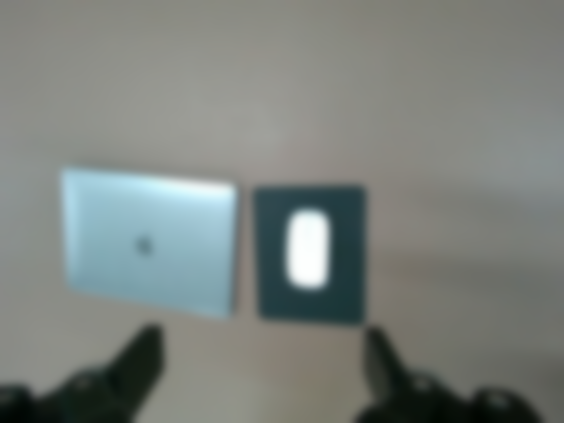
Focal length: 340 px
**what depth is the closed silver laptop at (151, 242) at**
Around 21.3 inches.

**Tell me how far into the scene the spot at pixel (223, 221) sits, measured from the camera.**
Around 20.1 inches.

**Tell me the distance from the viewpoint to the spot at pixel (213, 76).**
Around 19.3 inches.

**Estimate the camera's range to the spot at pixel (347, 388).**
Around 20.7 inches.

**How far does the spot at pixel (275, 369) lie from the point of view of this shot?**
Around 21.5 inches.

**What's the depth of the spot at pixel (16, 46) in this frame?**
Around 21.5 inches.

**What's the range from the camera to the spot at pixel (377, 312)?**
Around 19.6 inches.

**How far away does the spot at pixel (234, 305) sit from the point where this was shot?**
Around 21.3 inches.

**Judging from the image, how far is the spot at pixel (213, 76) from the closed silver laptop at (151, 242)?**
Around 10.7 inches.

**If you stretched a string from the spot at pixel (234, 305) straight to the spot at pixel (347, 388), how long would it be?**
Around 8.6 inches.

